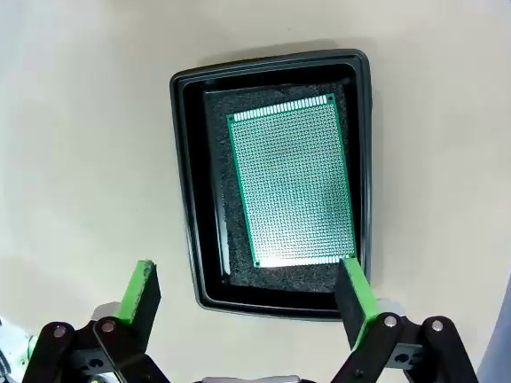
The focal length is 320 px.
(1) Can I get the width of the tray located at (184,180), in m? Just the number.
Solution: 0.133
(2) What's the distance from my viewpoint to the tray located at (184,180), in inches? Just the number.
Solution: 9.2
